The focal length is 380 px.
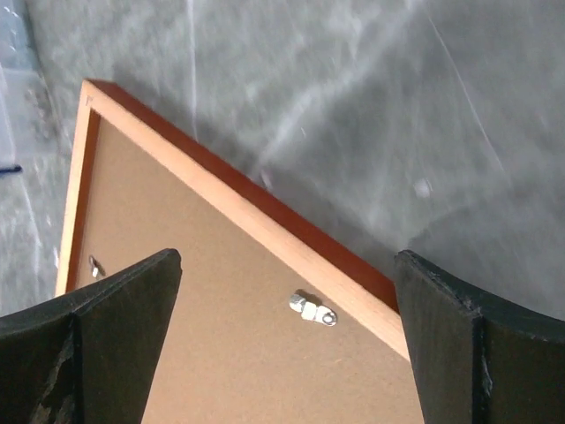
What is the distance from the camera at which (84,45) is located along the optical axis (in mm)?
268

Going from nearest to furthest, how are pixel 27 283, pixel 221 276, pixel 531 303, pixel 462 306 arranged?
pixel 462 306, pixel 531 303, pixel 221 276, pixel 27 283

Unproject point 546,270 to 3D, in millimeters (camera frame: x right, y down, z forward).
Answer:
(89, 20, 124)

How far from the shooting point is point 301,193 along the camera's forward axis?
0.588ft

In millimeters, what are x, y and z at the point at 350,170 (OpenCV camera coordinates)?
(29, -17, 162)

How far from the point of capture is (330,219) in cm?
17.2

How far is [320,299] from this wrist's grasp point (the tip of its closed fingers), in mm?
38

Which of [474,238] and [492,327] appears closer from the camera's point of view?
[492,327]

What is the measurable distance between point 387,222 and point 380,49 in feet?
0.223

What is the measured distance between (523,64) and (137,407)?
15.9cm

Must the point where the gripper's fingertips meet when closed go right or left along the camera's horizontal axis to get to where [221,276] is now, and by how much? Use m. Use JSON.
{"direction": "left", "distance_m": 0.036}

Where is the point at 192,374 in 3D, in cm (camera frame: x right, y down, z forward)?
(-5.8, 10.5, 25.0)

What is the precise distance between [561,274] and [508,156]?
0.139 feet

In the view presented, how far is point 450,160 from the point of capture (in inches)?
5.38

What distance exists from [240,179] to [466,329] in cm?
13.6

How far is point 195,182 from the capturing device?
7.75 inches

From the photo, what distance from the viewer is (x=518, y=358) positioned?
0.203 feet

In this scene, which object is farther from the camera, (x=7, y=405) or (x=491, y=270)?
(x=491, y=270)

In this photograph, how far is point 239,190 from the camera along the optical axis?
0.609 ft

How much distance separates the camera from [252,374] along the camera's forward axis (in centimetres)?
21.4

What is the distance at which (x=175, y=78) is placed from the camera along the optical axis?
0.716ft

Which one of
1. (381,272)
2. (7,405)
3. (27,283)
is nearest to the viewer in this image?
(7,405)

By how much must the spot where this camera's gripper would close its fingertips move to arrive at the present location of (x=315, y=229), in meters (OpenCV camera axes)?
(0.014, -0.010, 0.027)

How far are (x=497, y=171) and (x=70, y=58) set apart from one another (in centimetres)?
29.1

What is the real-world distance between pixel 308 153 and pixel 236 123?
0.152ft

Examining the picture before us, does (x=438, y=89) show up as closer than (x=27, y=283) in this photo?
Yes

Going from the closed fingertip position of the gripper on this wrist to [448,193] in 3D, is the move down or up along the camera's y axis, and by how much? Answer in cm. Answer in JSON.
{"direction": "up", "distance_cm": 2.5}
